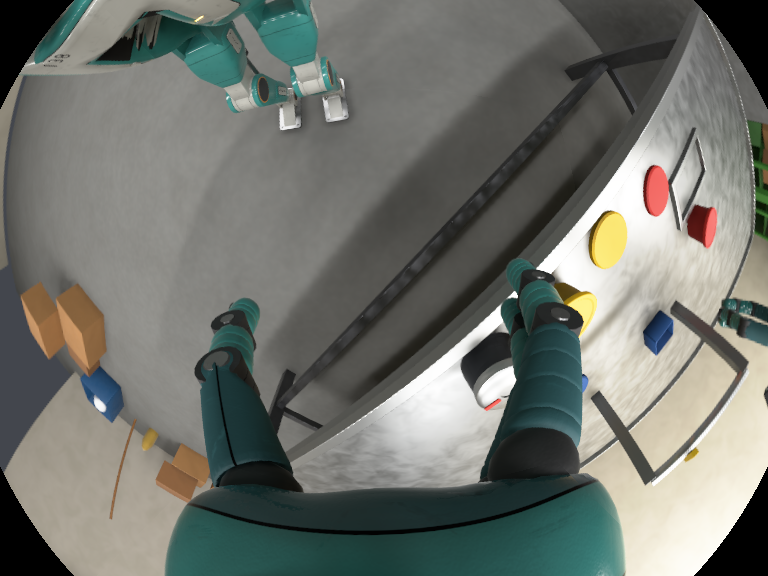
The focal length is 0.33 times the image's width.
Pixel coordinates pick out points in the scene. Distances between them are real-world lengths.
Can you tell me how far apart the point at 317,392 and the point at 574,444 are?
1.74m

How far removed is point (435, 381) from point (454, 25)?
1.40 m

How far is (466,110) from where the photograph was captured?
890 millimetres

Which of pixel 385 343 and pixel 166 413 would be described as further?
pixel 166 413

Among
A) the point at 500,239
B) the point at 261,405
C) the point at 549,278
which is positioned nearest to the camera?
the point at 261,405

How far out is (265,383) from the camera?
1535 mm

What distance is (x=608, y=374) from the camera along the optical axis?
411 mm

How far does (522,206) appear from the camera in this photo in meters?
1.08

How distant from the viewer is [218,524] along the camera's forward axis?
0.068 feet

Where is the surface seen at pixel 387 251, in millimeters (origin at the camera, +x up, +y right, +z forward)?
(168, 16, 1170)

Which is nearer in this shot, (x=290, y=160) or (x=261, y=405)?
(x=261, y=405)

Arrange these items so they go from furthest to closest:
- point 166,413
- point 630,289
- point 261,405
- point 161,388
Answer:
point 166,413 → point 161,388 → point 630,289 → point 261,405

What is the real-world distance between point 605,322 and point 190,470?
12.850ft

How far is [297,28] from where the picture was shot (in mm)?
282

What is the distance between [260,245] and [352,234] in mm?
460

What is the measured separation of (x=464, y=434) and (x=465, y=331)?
0.29 meters

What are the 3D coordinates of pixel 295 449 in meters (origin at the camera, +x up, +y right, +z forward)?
(-0.399, -0.218, 0.516)

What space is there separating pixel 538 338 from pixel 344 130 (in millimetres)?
1119

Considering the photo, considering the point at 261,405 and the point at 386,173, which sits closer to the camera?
the point at 261,405

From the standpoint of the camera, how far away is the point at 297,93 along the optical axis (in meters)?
0.50

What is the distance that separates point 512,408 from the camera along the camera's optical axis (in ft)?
0.15

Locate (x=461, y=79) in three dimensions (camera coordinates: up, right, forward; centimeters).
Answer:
(91.7, 34.1, 82.2)

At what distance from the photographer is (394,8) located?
25.52 inches
